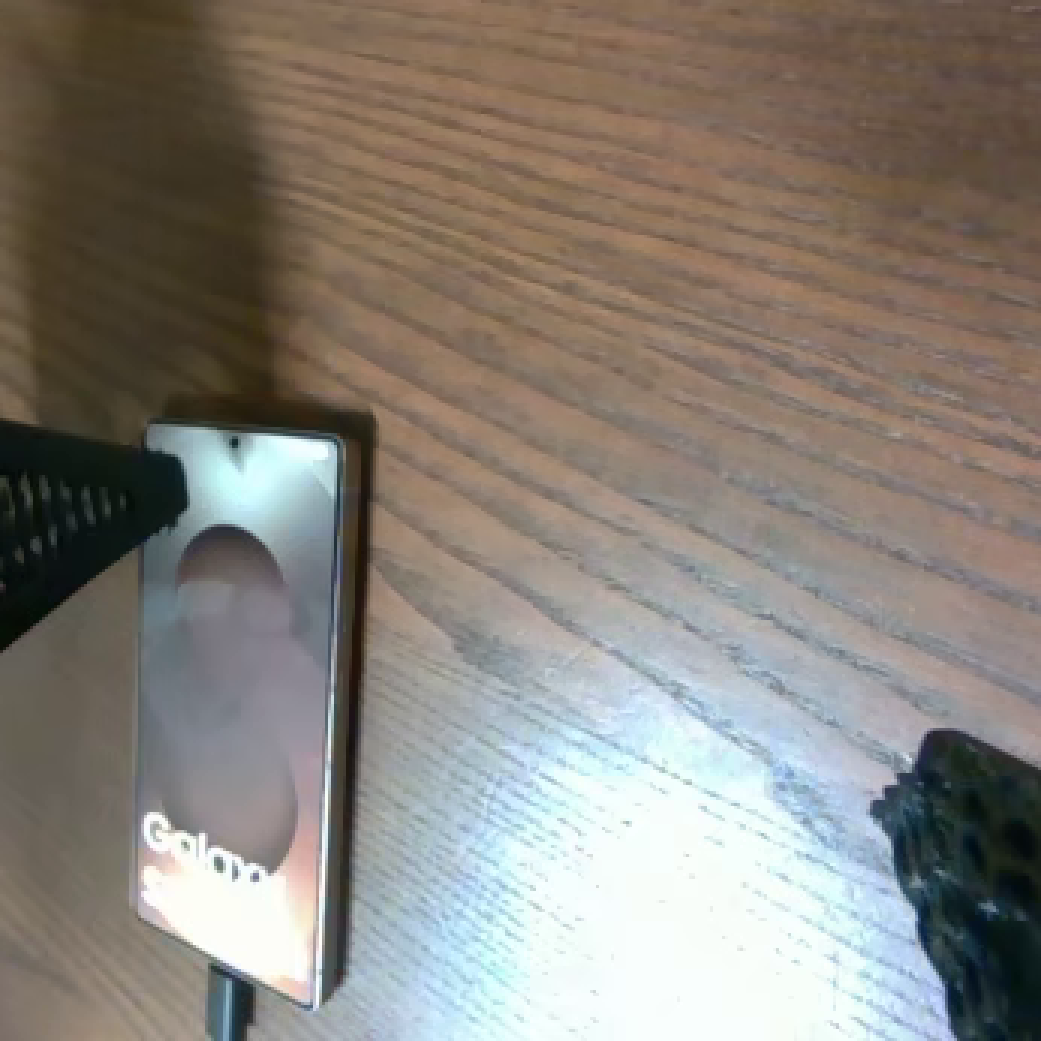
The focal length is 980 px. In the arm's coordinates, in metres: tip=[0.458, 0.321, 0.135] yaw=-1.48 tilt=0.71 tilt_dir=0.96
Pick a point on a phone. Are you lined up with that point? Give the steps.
Phone: pixel (248, 585)
Where the gripper would land if it went straight down: (728, 659)
Gap right in the picture ≈ -0.130 m
Gap up in the picture ≈ 0.010 m
Picture right, in the arm's axes = (cos(yaw), sin(yaw)) = (cos(-1.48), sin(-1.48)) = (0.091, -0.996)
Picture up, in the arm's axes = (-sin(yaw), cos(yaw)) = (0.996, 0.091)
Move = gap right × picture right + gap up × picture up = -0.130 × (0.091, -0.996) + 0.010 × (0.996, 0.091) = (-0.002, 0.130) m
Goal = tip + move = (0.458, 0.321) + (-0.002, 0.130) = (0.456, 0.451) m
Distance to move = √((-0.002)² + 0.130²) = 0.130 m
Lined up (within 0.02 m)? 0.130 ≥ 0.02, so no
